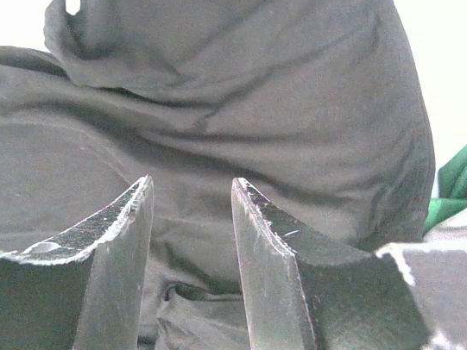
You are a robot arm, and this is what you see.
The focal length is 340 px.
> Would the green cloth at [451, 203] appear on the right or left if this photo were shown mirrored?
Left.
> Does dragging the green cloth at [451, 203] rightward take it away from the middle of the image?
Yes.
